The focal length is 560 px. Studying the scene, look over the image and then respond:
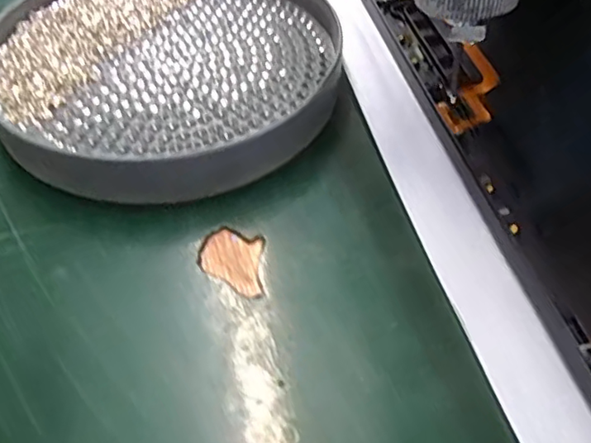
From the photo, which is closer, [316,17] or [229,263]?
[229,263]

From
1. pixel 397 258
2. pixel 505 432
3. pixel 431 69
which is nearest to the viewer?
pixel 505 432

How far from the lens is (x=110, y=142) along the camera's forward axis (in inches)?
6.43

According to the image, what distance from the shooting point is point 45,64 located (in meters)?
0.179

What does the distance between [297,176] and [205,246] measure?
0.035m

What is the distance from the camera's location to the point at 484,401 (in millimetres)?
125

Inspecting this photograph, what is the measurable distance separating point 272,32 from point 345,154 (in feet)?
0.198

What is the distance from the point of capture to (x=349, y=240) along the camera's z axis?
0.497 feet

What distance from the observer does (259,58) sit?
0.189 m

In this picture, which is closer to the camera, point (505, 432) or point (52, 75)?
point (505, 432)

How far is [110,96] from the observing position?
0.177 m

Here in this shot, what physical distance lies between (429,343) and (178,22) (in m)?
0.143

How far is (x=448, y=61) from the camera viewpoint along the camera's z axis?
19.6 centimetres

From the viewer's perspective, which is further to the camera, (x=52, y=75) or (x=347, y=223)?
(x=52, y=75)

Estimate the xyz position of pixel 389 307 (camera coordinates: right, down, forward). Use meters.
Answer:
(0.023, 0.021, 0.139)

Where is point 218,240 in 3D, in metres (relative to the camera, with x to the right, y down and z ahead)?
(-0.021, 0.005, 0.153)

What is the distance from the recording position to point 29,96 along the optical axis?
0.172m

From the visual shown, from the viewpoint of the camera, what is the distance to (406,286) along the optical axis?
0.143 metres

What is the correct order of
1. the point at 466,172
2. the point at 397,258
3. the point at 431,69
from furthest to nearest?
the point at 431,69, the point at 466,172, the point at 397,258

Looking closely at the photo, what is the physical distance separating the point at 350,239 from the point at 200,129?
5.6cm

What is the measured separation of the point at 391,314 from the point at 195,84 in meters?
0.097

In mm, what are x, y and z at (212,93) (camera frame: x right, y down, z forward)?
(-27, -41, 176)

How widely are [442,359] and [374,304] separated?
0.80 inches
